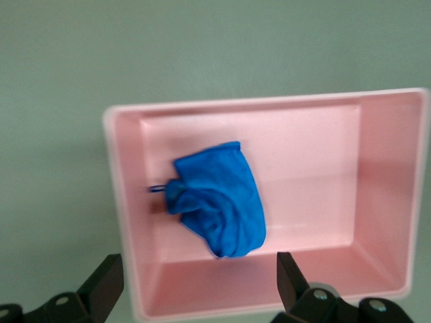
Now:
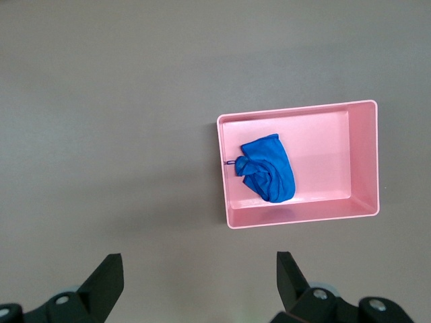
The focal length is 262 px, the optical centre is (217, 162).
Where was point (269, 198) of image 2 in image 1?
[220, 253]
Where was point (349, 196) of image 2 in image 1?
[349, 242]
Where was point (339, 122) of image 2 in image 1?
[345, 124]
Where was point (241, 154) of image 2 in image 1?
[174, 175]
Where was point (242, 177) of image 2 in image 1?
[175, 215]
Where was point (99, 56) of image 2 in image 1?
out of view
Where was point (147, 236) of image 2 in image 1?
hidden
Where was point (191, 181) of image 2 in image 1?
[88, 218]
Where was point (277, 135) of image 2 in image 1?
[237, 144]
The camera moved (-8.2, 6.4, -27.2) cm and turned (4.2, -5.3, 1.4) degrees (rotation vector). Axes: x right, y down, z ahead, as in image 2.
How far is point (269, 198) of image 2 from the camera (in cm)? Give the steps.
Match in image 1: (220, 253)
Lens distortion: small
With the camera's turn undone = (220, 253) rotated by (-4.2, 5.3, -1.4) degrees = (247, 275)
Disparity in y = 275 - 198 = 77 px
Pixels from centre = 275 - 162 = 113 px
Depth = (focal length × move down - pixels from centre × move ahead) / disparity = (262 × 6.4 - 113 × (-27.2)) / 77 = (1676.8 - (-3073.6)) / 77 = 4750.4 / 77 = 61.7 cm
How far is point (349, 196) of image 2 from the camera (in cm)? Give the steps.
Match in image 1: (349, 242)
Lens distortion: small
With the camera's turn undone = (349, 242) rotated by (-4.2, 5.3, -1.4) degrees = (387, 265)
Disparity in y = 265 - 196 = 69 px
Pixels from centre = 265 - 162 = 103 px
Depth = (focal length × move down - pixels from centre × move ahead) / disparity = (262 × 6.4 - 103 × (-27.2)) / 69 = (1676.8 - (-2801.6)) / 69 = 4478.4 / 69 = 64.9 cm
